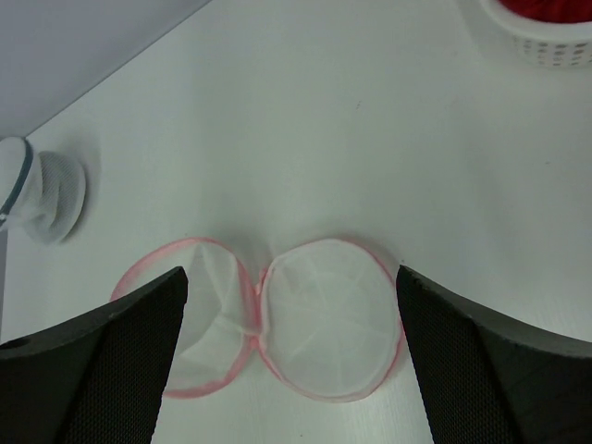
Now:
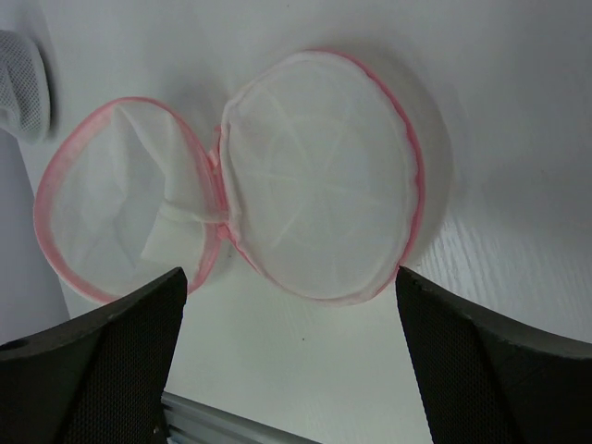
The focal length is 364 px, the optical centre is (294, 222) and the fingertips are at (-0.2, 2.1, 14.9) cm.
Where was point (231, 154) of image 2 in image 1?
[270, 289]
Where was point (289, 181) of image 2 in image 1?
[310, 312]
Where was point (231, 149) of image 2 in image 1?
[271, 285]
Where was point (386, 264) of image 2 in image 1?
[380, 371]
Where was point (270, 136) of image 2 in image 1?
[302, 281]
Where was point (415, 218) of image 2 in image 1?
[399, 343]
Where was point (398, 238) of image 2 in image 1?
[389, 355]
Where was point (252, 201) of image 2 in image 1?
[280, 322]
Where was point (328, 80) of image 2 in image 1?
[349, 257]
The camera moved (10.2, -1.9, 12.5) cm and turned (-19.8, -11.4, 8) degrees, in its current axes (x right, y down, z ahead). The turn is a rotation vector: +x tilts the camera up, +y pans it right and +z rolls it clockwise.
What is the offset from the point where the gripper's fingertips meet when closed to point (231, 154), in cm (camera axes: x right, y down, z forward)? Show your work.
Same point in image 1: (270, 289)
Lens distortion: small
Corrected for the turn = (270, 289) rotated by (19.8, 11.4, -8) degrees = (344, 159)
Disparity in x = 344 − 231 = 113 px
Pixels from centre = 344 − 294 = 50 px
Depth = (focal length × move right − pixels from centre × move ahead) / disparity = (364 × 10.2 − 50 × 12.5) / 113 = (3712.8 − 625) / 113 = 3087.8 / 113 = 27.3 cm
Right of the camera = (x − centre x) × depth / focal length = (231 − 294) × 27.3 / 364 = -4.7 cm
Down from the camera = (y − centre y) × depth / focal length = (154 − 222) × 27.3 / 364 = -5.1 cm
From the fingertips = (right, down, depth) − fingertips = (-4.7, -5.1, 27.3) − (-0.2, 2.1, 14.9) = (-4.5, -7.2, 12.4) cm
Between the fingers? no
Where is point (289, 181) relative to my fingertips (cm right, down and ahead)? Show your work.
Same point in image 1: (310, 312)
Lens distortion: small
Corrected for the turn = (310, 312) rotated by (19.8, 11.4, -8) degrees = (387, 177)
Disparity in x = 387 − 289 = 98 px
Pixels from centre = 387 − 294 = 93 px
Depth = (focal length × move right − pixels from centre × move ahead) / disparity = (364 × 10.2 − 93 × 12.5) / 98 = (3712.8 − 1162.5) / 98 = 2550.3 / 98 = 26.0 cm
Right of the camera = (x − centre x) × depth / focal length = (289 − 294) × 26.0 / 364 = -0.4 cm
Down from the camera = (y − centre y) × depth / focal length = (181 − 222) × 26.0 / 364 = -2.9 cm
From the fingertips = (right, down, depth) − fingertips = (-0.4, -2.9, 26.0) − (-0.2, 2.1, 14.9) = (-0.2, -5.0, 11.1) cm
Between the fingers? no
